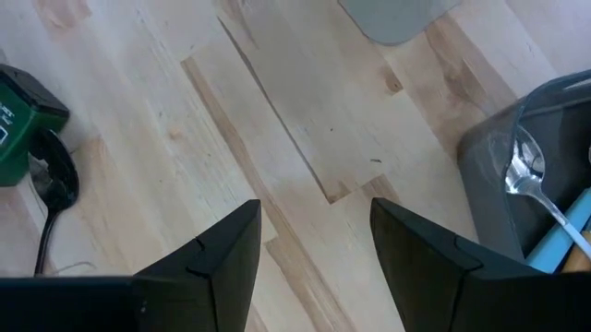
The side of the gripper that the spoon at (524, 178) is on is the right.
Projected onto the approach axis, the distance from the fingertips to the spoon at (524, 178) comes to 7.3 centimeters.
